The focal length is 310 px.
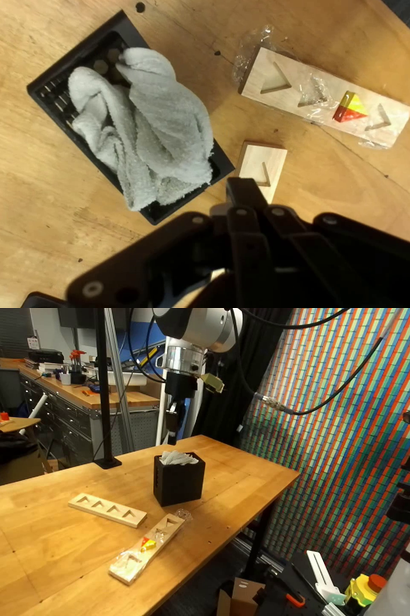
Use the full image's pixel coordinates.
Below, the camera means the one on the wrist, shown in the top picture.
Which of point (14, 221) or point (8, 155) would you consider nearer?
point (8, 155)

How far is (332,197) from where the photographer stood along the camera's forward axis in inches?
17.39

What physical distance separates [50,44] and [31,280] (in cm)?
29.5

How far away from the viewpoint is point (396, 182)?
455mm

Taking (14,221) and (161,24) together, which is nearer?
(161,24)

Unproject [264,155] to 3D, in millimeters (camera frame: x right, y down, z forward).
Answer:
(70, 2, 381)

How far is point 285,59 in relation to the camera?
34.0cm

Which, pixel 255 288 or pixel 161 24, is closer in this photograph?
pixel 255 288

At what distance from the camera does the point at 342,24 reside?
35.4 cm

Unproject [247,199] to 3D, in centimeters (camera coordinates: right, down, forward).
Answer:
(1.9, 2.1, 14.5)

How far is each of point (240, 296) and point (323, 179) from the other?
38.2 cm

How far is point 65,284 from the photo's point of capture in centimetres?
40.5

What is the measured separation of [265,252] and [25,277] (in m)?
0.405

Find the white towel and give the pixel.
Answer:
(167, 115)

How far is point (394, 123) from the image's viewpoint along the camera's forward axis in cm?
40.0

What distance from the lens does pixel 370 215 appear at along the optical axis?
0.468m

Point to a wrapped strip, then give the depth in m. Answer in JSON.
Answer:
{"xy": [330, 89], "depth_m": 0.361}

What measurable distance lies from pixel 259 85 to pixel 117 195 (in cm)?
20.9

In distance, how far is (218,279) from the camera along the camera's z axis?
0.094 metres
